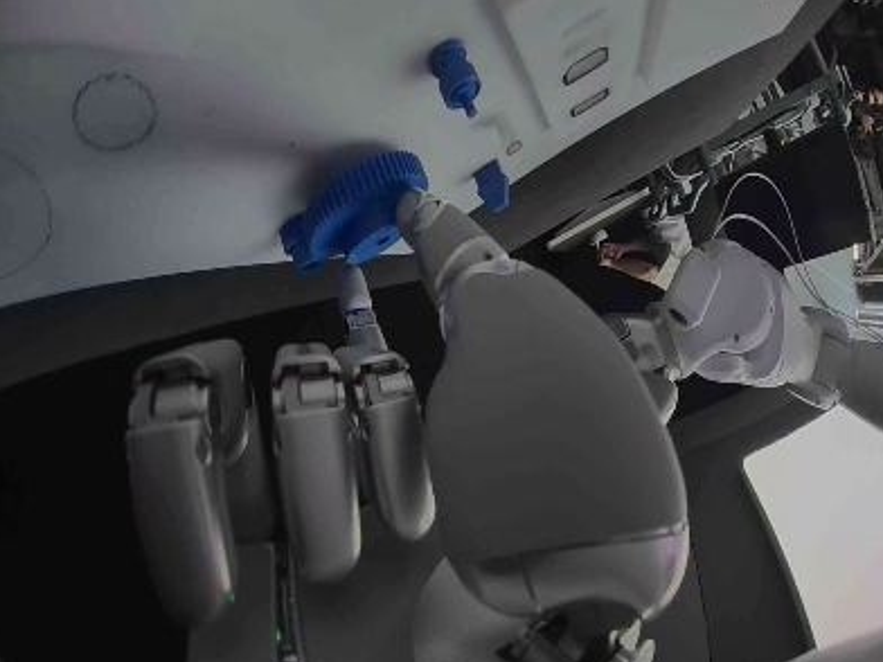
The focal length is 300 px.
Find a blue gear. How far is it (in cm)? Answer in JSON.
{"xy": [354, 215], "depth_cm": 12.7}
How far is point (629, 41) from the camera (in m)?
0.10
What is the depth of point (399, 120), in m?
0.11
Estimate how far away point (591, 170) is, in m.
0.30
